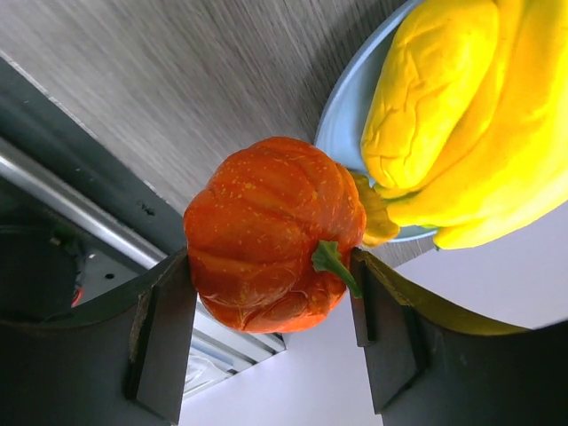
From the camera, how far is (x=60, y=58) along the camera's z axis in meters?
0.155

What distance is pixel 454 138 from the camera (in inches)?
6.97

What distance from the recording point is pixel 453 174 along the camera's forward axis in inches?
7.23

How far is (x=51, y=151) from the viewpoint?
0.190 m

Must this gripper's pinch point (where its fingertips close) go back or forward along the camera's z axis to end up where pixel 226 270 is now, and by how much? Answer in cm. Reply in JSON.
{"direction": "back", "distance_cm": 2.9}

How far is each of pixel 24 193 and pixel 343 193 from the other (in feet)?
0.591

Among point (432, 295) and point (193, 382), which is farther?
point (193, 382)

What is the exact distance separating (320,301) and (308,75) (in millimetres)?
126

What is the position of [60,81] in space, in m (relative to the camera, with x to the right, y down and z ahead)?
(-0.105, -0.062, 0.161)

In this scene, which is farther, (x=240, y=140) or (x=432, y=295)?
(x=240, y=140)

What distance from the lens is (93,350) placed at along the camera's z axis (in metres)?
0.060

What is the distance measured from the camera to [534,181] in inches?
6.52

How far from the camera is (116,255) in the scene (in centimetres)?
24.6

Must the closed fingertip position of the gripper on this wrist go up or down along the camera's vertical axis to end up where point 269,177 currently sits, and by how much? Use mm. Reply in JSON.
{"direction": "up", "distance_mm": 31}

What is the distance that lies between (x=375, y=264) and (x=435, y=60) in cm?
9.5

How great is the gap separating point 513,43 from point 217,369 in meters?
0.420

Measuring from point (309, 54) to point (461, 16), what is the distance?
2.93 inches

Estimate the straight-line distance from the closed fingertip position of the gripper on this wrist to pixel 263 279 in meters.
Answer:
0.030

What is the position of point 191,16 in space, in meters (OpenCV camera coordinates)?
(-0.043, -0.090, 0.158)

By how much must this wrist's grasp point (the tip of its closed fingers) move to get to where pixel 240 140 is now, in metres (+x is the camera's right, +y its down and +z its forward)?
(-0.024, -0.062, 0.062)

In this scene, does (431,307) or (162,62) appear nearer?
(431,307)

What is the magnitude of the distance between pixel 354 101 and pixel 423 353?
0.165 meters

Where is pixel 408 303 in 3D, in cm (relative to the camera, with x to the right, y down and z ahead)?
(3.0, 2.2, 8.5)

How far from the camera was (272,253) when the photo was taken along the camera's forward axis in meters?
0.121

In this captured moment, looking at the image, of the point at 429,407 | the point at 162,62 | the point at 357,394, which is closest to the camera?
the point at 429,407

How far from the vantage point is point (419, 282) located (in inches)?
15.73

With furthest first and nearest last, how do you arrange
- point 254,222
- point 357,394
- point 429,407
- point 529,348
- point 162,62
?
point 357,394 → point 162,62 → point 254,222 → point 429,407 → point 529,348
